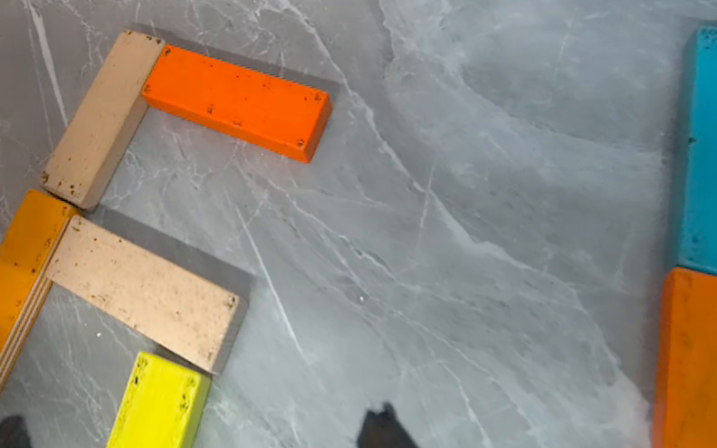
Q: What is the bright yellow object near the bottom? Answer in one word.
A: Block
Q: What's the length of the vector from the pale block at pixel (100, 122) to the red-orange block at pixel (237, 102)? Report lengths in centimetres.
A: About 7.0 cm, straight-line.
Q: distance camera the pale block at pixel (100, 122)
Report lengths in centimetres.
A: It's roughly 27.8 cm from the lens.
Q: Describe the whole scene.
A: Several rectangular blocks in orange, yellow, blue and pale tan lie on a grey surface with white marble-like veins. Most are grouped on the left, while a blue one and an orange one sit end to end at the right edge. Dark, blurry shapes poke in along the bottom edge.
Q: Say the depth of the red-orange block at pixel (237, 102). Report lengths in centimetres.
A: It's 27.5 cm away.
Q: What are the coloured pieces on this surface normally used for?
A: Stacking and building
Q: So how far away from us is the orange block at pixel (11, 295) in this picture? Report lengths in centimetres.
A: Depth: 25.6 cm.
